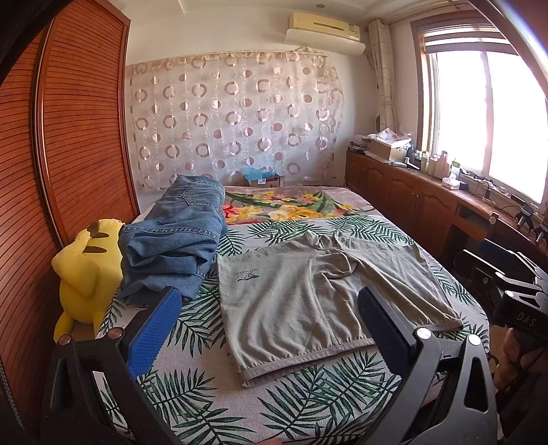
How much depth separates the spot at (336,230) from the spot at (145,127)? No need to be exact.
1242 millimeters
Who is nearer to the camera, the spot at (108,213) or the spot at (336,141)?
the spot at (108,213)
Please estimate how far the spot at (436,233) lies from the spot at (336,230). No need to be exact.
1220 millimeters
How far are the spot at (316,351) and the spot at (344,87) from each other? No need to be exact.
2440 millimeters
Of the spot at (436,233) and the spot at (316,351), which one is farther from the camera?
the spot at (436,233)
i need the depth for the spot at (344,87)
No need to be exact.
1798 millimeters
